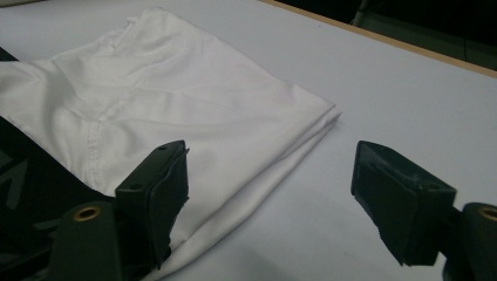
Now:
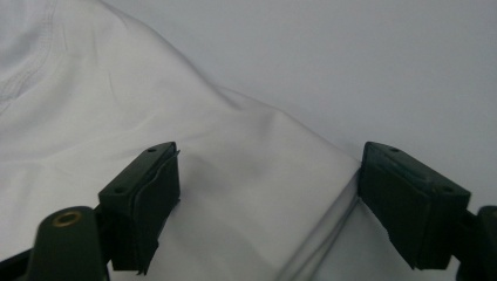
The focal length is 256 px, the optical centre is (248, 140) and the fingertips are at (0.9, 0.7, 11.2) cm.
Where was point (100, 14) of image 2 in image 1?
[206, 35]
